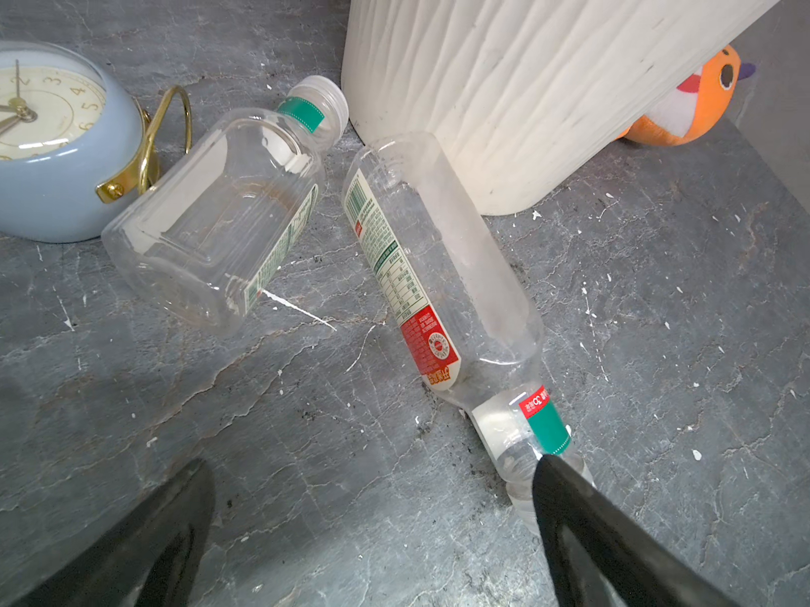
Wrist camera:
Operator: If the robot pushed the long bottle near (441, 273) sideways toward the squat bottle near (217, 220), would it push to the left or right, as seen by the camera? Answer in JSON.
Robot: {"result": "left"}
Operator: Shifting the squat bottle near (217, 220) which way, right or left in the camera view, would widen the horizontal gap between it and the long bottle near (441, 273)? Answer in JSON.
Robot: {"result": "left"}
